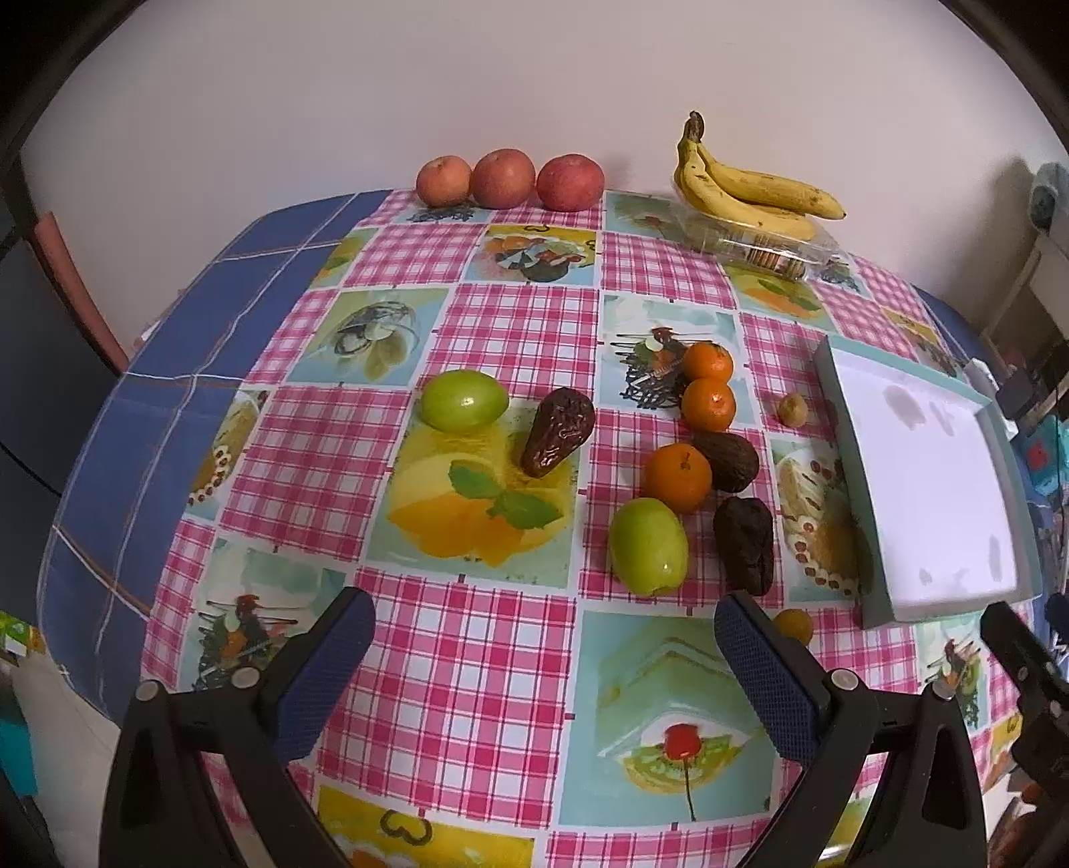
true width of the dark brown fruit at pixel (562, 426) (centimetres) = 3
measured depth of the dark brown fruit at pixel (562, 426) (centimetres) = 23
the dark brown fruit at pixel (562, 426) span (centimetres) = 5
